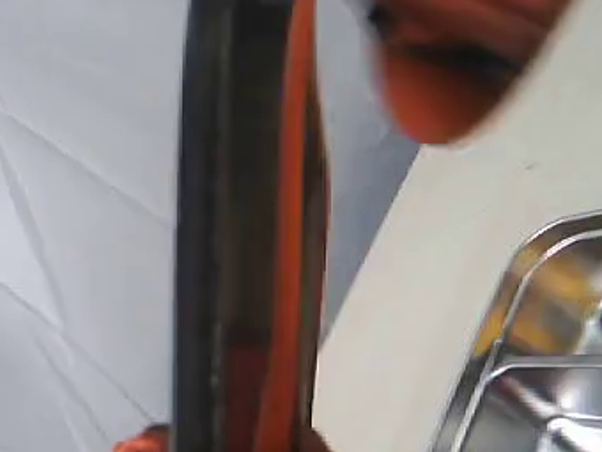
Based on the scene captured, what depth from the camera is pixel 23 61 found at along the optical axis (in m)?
0.76

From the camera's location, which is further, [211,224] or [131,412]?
[131,412]

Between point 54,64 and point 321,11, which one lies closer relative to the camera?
point 54,64

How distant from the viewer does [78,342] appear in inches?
29.93

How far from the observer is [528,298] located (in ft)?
1.78

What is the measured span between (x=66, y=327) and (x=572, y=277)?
0.43 metres

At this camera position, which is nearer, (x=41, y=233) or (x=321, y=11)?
(x=41, y=233)

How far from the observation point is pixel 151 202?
80.6cm

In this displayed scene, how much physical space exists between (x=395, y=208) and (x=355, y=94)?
12.8 centimetres

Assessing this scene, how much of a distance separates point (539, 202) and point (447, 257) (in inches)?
3.53

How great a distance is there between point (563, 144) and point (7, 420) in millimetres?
510

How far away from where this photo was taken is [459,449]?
500mm

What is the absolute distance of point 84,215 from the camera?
774 mm

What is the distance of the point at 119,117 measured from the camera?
31.46 inches

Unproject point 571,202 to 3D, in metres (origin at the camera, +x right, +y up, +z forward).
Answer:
(0.194, 0.016, 0.658)

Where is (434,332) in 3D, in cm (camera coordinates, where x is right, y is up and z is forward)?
(10.2, -8.2, 68.3)

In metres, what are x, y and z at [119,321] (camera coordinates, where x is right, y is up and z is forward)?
(-0.165, -0.087, 0.781)

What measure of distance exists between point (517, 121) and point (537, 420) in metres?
0.35

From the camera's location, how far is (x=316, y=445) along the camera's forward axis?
10.8 centimetres

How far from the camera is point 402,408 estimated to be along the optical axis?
0.65 meters

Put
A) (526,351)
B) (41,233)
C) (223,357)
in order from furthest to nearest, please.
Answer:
(41,233) → (526,351) → (223,357)

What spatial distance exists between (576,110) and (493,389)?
0.31m

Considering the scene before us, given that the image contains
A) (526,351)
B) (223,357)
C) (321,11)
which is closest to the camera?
(223,357)
